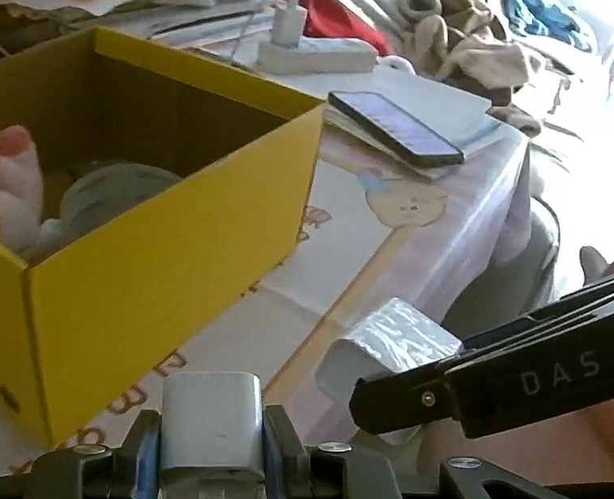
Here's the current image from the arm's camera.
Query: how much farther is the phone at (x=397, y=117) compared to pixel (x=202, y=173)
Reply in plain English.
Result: 38.0 cm.
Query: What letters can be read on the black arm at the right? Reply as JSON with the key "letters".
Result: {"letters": "DAS"}
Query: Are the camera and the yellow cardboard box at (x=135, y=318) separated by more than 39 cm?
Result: No
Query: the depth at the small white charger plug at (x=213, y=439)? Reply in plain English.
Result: It's roughly 12.2 cm from the lens.
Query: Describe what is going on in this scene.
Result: A gripper with black jaws is at the bottom of the view, holding a white block-shaped object, while another black gripper arm on the right is beside a second white block. They are over a table with a printed cloth, next to an open yellow box with a few things inside. Further back are a phone, a white power strip and a pile of clothes or fabric.
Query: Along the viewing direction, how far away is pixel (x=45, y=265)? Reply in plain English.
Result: The camera is 20.7 cm from pixel (x=45, y=265).
